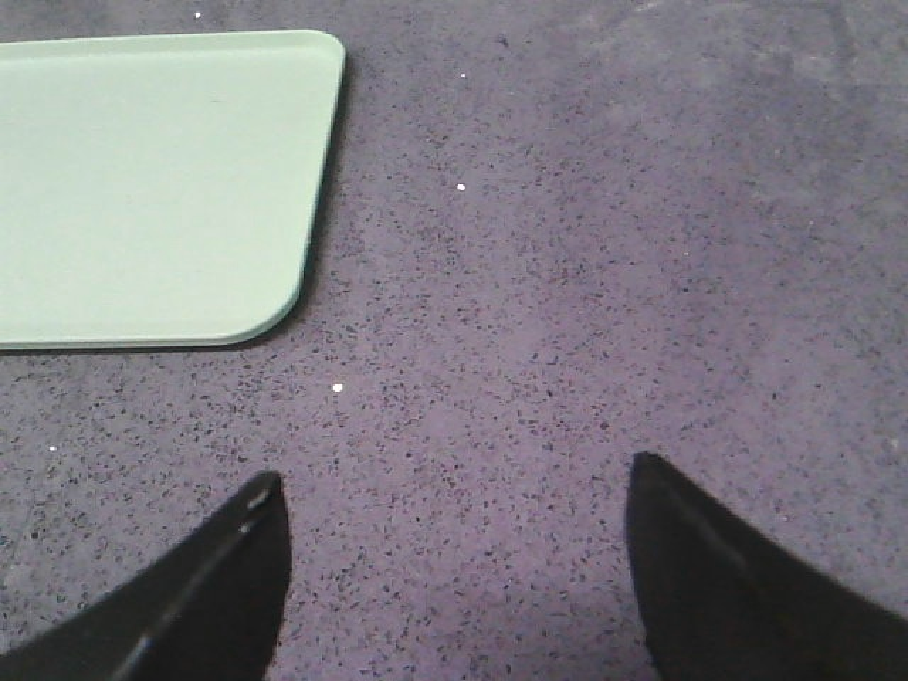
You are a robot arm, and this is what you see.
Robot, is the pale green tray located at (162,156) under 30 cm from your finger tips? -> No
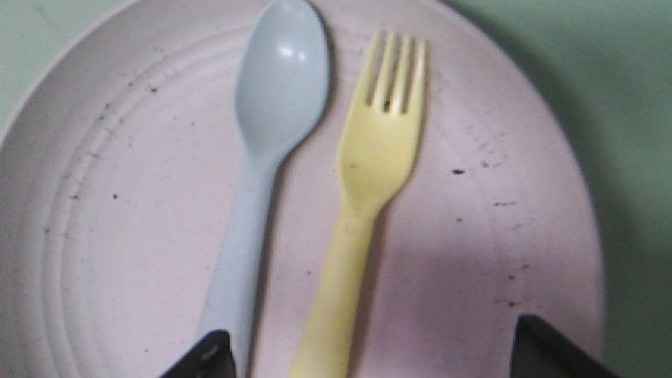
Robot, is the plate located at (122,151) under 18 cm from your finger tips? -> Yes
